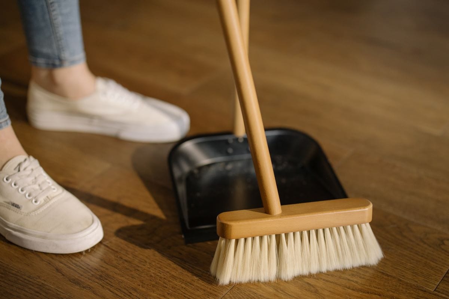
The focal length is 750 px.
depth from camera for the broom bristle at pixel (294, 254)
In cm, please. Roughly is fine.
The distance between the lens and the broom bristle at pixel (294, 254) is 99 centimetres.
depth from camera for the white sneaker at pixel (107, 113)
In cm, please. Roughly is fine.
The distance between the lens and the white sneaker at pixel (107, 113) is 128 centimetres.
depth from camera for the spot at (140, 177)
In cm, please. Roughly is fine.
The distance between the lens and the spot at (140, 177) is 119 centimetres.
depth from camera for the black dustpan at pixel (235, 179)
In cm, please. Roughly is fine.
The distance between the lens and the black dustpan at pixel (235, 179) is 119 centimetres.
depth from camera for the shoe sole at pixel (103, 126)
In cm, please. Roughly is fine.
The distance between the lens and the shoe sole at pixel (103, 126) is 129 centimetres.
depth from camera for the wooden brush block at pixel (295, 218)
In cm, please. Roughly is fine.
The distance between the lens and the wooden brush block at pixel (295, 218) is 97 centimetres.
